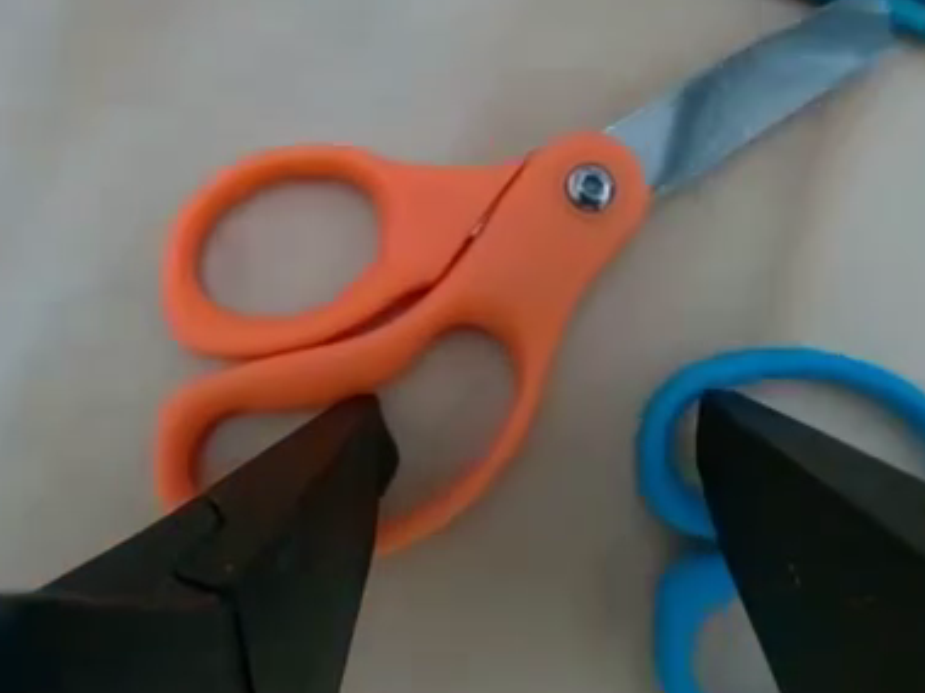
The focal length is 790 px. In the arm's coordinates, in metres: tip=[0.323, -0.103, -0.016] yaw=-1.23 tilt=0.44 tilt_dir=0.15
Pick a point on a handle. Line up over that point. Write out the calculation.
Handle: at (432, 200)
Where the gripper would land: (529, 417)
Gap right in the picture ≈ -0.014 m
Gap up in the picture ≈ 0.028 m
Picture right, in the arm's axes = (cos(yaw), sin(yaw)) = (cos(-1.23), sin(-1.23)) = (0.334, -0.942)
Picture up, in the arm's axes = (-sin(yaw), cos(yaw)) = (0.942, 0.334)
Move = gap right × picture right + gap up × picture up = -0.014 × (0.334, -0.942) + 0.028 × (0.942, 0.334) = (0.022, 0.023) m
Target = tip + move = (0.323, -0.103) + (0.022, 0.023) = (0.345, -0.080) m
Length of the move = √(0.022² + 0.023²) = 0.032 m
Lined up before the move (within 0.02 m)? 0.032 ≥ 0.02, so no
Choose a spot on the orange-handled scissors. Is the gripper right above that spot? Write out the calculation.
Orange-handled scissors: at (502, 234)
Where the gripper would land: (529, 417)
Gap right in the picture ≈ -0.005 m
Gap up in the picture ≈ 0.024 m
Picture right, in the arm's axes = (cos(yaw), sin(yaw)) = (cos(-1.23), sin(-1.23)) = (0.334, -0.942)
Picture up, in the arm's axes = (-sin(yaw), cos(yaw)) = (0.942, 0.334)
Move = gap right × picture right + gap up × picture up = -0.005 × (0.334, -0.942) + 0.024 × (0.942, 0.334) = (0.021, 0.013) m
Target = tip + move = (0.323, -0.103) + (0.021, 0.013) = (0.344, -0.090) m
Length of the move = √(0.021² + 0.013²) = 0.025 m
Lined up (within 0.02 m)? 0.025 ≥ 0.02, so no
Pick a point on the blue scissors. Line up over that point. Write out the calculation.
Blue scissors: at (697, 592)
Where the gripper would land: (529, 417)
Gap right in the picture ≈ 0.019 m
Gap up in the picture ≈ -0.021 m
Picture right, in the arm's axes = (cos(yaw), sin(yaw)) = (cos(-1.23), sin(-1.23)) = (0.334, -0.942)
Picture up, in the arm's axes = (-sin(yaw), cos(yaw)) = (0.942, 0.334)
Move = gap right × picture right + gap up × picture up = 0.019 × (0.334, -0.942) + (-0.021) × (0.942, 0.334) = (-0.013, -0.025) m
Target = tip + move = (0.323, -0.103) + (-0.013, -0.025) = (0.310, -0.128) m
Length of the move = √((-0.013)² + (-0.025)²) = 0.028 m
Lined up before the move (within 0.02 m)? 0.028 ≥ 0.02, so no
